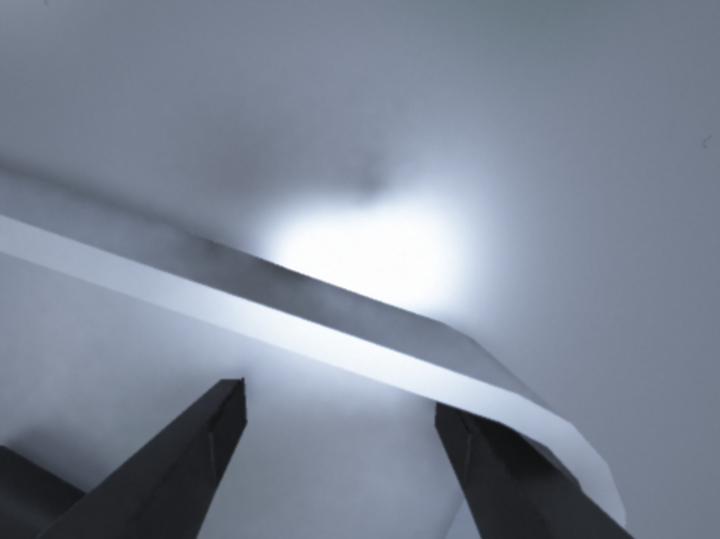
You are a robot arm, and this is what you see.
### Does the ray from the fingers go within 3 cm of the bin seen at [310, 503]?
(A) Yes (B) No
(B)

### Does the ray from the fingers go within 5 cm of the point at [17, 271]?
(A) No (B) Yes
(A)

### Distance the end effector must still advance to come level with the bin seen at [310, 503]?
0.6 cm

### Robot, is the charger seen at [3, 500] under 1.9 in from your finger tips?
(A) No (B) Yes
(A)

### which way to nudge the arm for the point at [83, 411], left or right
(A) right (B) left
(B)

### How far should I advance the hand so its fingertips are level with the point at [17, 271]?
1.3 cm

